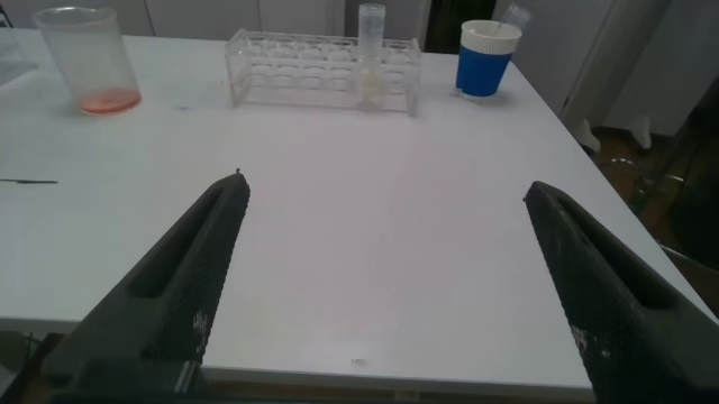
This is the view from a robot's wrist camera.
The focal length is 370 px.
**hey which is further back, the spot at pixel x=224, y=294 or the spot at pixel x=182, y=166**
The spot at pixel x=182, y=166.

**Between the spot at pixel x=427, y=249 and the spot at pixel x=695, y=30, which is at greater depth?**
The spot at pixel x=695, y=30 is the farther one.

**What's the length of the vector from the spot at pixel x=111, y=147 to the spot at pixel x=695, y=30? Give it in cm.**
Somewhere around 213.1 centimeters.

**Is the spot at pixel x=309, y=213 less than 60 centimeters away from where the picture was taken?**
yep

**Please tell me the depth of the spot at pixel x=429, y=341 as seen from the camera. Give it in cm.**
The camera is 24.0 centimeters from the spot at pixel x=429, y=341.

**i need the depth for the spot at pixel x=111, y=147
Give it in cm.**
I'd estimate 39.4 centimeters.

**Based on this photo, what's the distance between the spot at pixel x=309, y=213 and the spot at pixel x=427, y=249? Give it in cm.**
About 10.8 centimeters.

